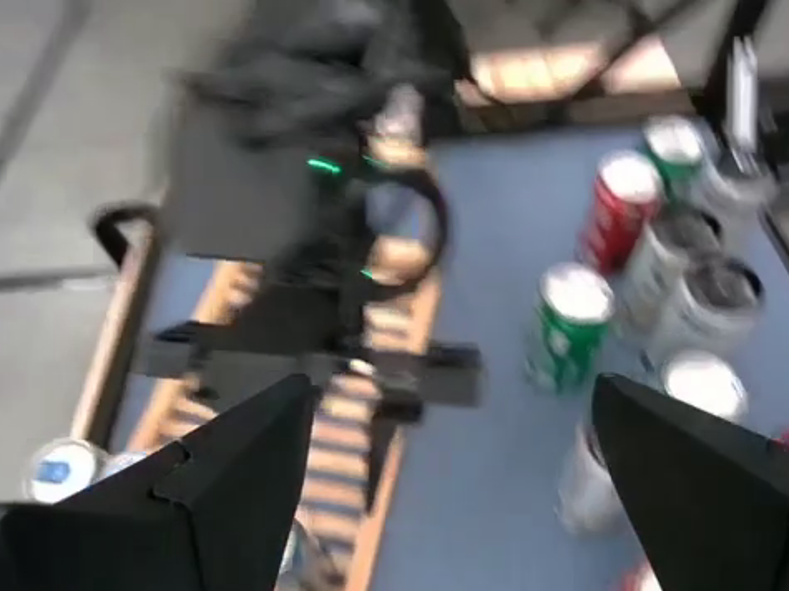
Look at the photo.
Input: the green can at pixel column 577, row 304 broader than 100 mm
Write 1 for yes and 0 for no.
Output: 0
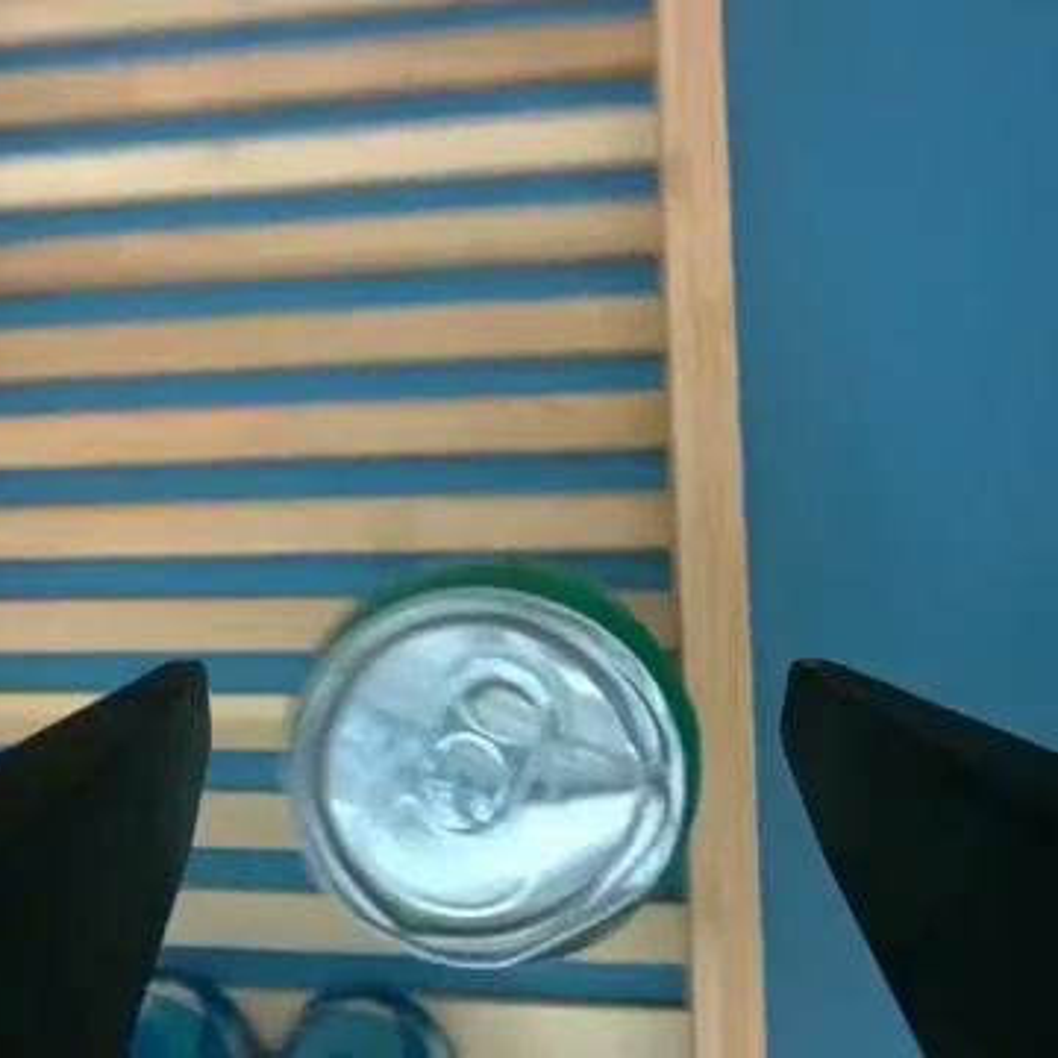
Input: the green aluminium Sprite can at pixel column 495, row 759 broader than 150 mm
Write 1 for yes and 0 for no.
Output: 0
